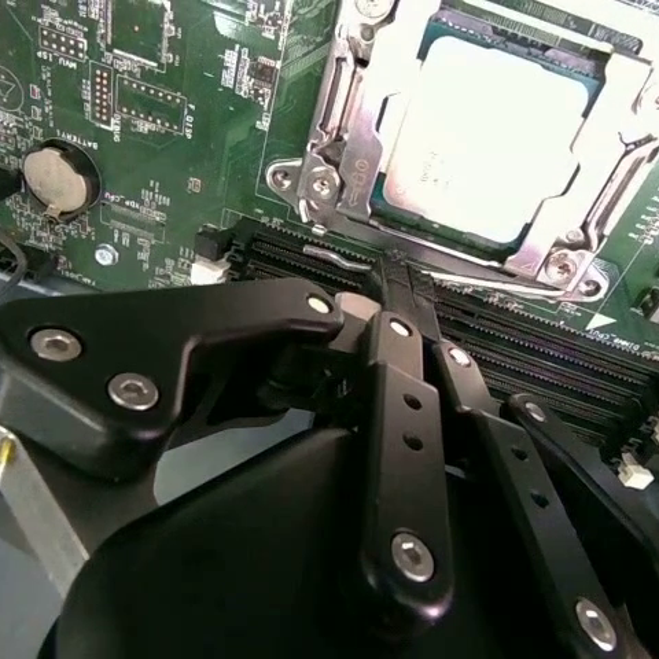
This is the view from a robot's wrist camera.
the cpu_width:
4.4 cm
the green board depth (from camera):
14.8 cm
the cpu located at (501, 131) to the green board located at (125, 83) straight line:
10.2 cm
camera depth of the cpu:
13.1 cm
